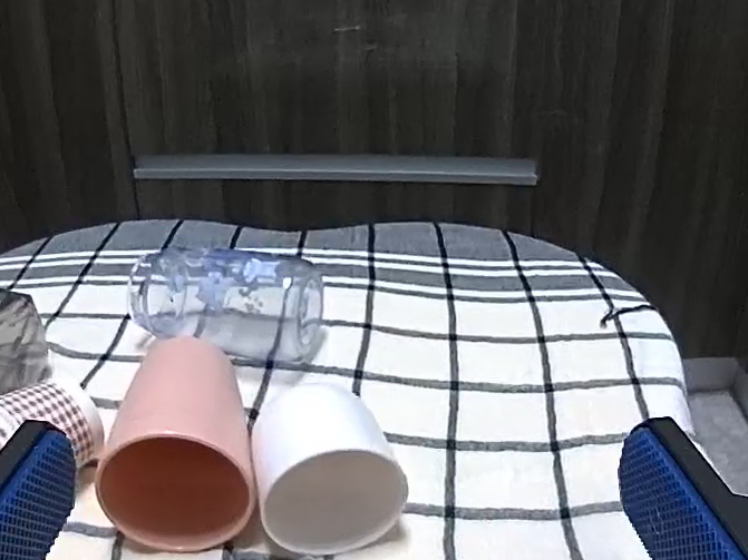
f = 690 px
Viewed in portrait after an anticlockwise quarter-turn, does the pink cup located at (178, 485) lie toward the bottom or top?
Bottom
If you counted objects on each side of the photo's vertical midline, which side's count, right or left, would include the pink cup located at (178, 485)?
Left
